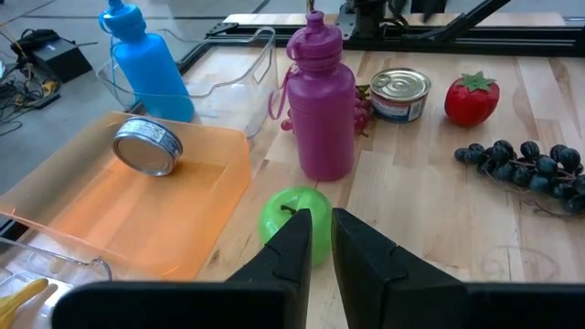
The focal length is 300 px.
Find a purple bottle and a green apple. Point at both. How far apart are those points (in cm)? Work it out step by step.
Purple bottle: at (320, 81), depth ≈ 28.9 cm
Green apple: at (295, 199), depth ≈ 28.9 cm
Offset across the image ≈ 11.7 cm
Depth offset = 28.9 − 28.9 = 0.0 cm
Straight-line distance = √(offset across the image² + depth offset²) = √(11.7² + 0.0²) = 11.7 cm
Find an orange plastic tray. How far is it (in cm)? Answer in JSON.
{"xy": [151, 219], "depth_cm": 38.0}
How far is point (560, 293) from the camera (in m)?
0.035
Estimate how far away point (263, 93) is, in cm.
46.9
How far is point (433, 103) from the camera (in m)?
0.467
